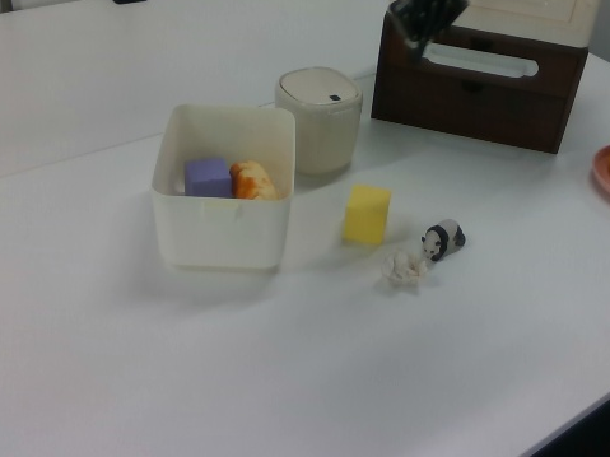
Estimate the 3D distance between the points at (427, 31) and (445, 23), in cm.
2.6
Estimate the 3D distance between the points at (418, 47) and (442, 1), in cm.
7.2
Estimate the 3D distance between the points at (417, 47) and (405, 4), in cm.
8.3
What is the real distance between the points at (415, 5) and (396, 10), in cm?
2.8
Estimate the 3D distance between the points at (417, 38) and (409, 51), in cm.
2.4
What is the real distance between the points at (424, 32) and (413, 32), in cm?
2.2
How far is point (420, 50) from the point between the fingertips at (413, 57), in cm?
1.9
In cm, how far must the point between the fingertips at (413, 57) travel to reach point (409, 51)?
2.2
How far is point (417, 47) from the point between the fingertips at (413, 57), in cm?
2.6
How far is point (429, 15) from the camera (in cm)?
101.9
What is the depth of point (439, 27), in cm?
106.0
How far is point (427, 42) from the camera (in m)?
1.063
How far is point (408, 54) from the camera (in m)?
1.069
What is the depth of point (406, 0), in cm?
99.7
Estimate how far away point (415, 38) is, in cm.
104.9
